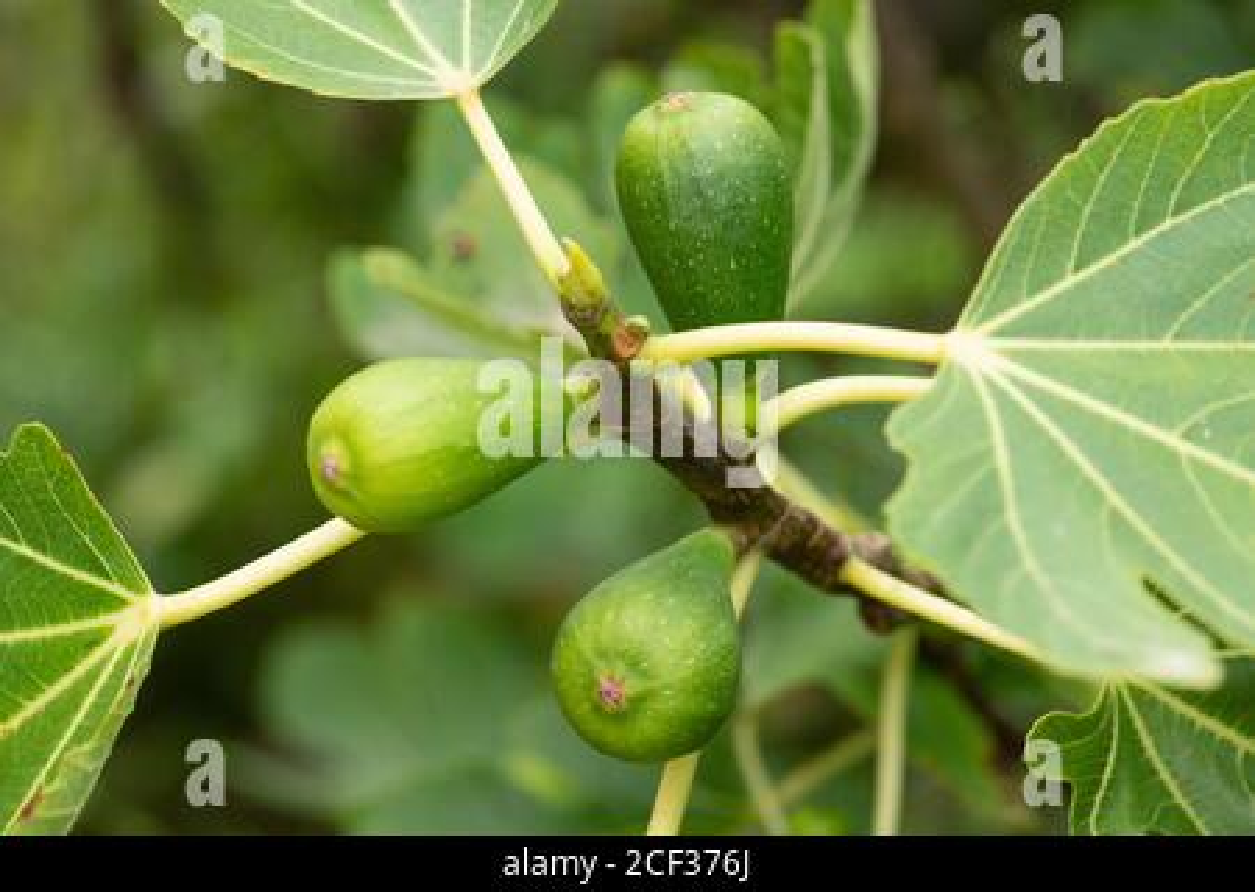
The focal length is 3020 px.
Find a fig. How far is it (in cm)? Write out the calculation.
Pixel: (709, 207)
Edges: (681, 93), (734, 321)
Span in the image = sqrt((734 - 681)^2 + (321 - 93)^2) = 234 px
Physical span: about 4.3 cm
Distance from the camera = focal length * physical span / span in the image = 3020 * 4.3 / 234 = 55.5 cm
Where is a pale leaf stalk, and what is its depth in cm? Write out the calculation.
Pixel: (796, 344)
Edges: (645, 347), (944, 341)
Span in the image = sqrt((944 - 645)^2 + (347 - 341)^2) = 299 px
Physical span: about 5.3 cm
Distance from the camera = focal length * physical span / span in the image = 3020 * 5.3 / 299 = 53.5 cm
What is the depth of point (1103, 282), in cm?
54.5
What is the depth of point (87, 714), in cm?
55.3
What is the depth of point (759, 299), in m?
0.555
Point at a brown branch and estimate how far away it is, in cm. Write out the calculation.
Pixel: (720, 461)
Edges: (561, 291), (891, 628)
Span in the image = sqrt((891 - 561)^2 + (628 - 291)^2) = 472 px
Physical span: about 8.6 cm
Distance from the camera = focal length * physical span / span in the image = 3020 * 8.6 / 472 = 55.0 cm
